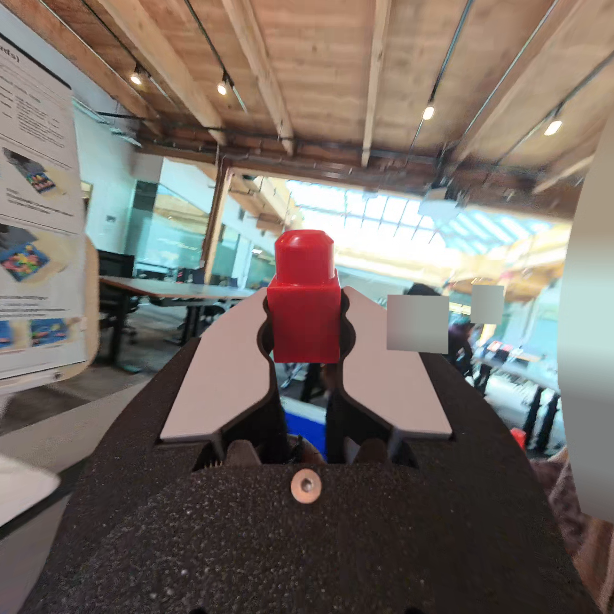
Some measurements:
Question: Which is closer: the surface at (382, 414), the surface at (161, 339)?
(A) the surface at (382, 414)
(B) the surface at (161, 339)
Answer: (A)

Question: Distance, the surface at (89, 335) to the surface at (246, 301)?
(A) 0.05 metres
(B) 0.10 metres
(C) 0.45 metres
(D) 0.21 metres
Answer: (C)

Question: What depth does the camera see the surface at (104, 144) at?
(A) 2.03 metres
(B) 20.34 metres
(C) 4.37 metres
(D) 9.43 metres
Answer: (C)

Question: Depth check: which is nearer the camera, the surface at (58, 14) or the surface at (89, 335)?
(A) the surface at (58, 14)
(B) the surface at (89, 335)
Answer: (B)

Question: Distance of the surface at (238, 121) from camera < 8.6 metres?
(A) No
(B) Yes
Answer: (B)

Question: I want to know how far the surface at (246, 301) is from the camera.
(A) 0.11 metres
(B) 0.07 metres
Answer: (A)

Question: Say how far the surface at (58, 14) is from the surface at (238, 121).
(A) 1.05 metres
(B) 2.14 metres
Answer: (B)

